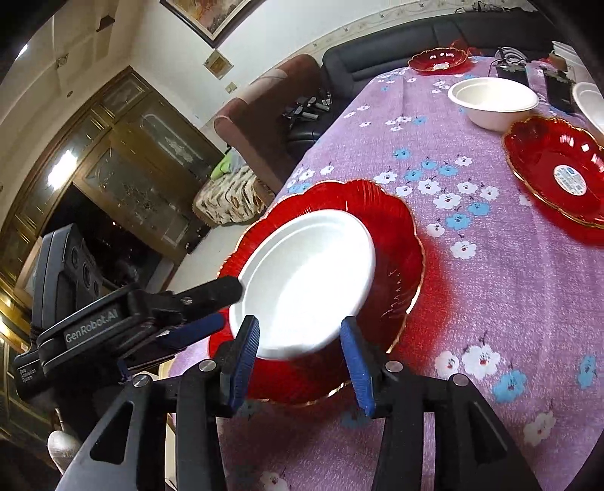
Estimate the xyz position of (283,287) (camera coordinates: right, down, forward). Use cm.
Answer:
(-1.3, 2.3, 20.5)

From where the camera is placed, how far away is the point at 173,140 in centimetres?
248.9

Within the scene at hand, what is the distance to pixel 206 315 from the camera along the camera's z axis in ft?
0.423

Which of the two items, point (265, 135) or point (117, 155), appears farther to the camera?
point (117, 155)

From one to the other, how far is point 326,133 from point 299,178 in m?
0.138

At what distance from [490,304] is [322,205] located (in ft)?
0.569

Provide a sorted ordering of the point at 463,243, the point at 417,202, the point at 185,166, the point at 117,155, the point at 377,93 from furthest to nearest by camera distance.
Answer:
1. the point at 185,166
2. the point at 117,155
3. the point at 377,93
4. the point at 417,202
5. the point at 463,243

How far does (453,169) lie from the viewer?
7.51 inches

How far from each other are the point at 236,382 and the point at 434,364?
0.123 metres

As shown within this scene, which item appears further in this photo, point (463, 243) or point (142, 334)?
point (463, 243)

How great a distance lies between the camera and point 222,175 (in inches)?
85.62

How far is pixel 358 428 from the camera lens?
0.123 meters

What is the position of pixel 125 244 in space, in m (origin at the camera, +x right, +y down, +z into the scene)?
(-2.696, -0.259, 2.870)

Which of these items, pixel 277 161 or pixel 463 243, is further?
pixel 277 161

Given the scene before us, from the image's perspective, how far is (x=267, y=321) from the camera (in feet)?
0.601

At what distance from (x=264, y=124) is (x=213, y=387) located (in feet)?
4.488

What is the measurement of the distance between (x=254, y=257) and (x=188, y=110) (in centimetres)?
336.6

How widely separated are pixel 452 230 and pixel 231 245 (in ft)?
6.899

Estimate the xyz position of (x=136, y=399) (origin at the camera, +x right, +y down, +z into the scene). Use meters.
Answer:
(-0.056, 0.048, 0.055)

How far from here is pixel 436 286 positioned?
0.491ft

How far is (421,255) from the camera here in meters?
0.122

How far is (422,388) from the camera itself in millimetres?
64

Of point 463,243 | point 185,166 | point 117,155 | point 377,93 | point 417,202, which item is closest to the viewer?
point 463,243
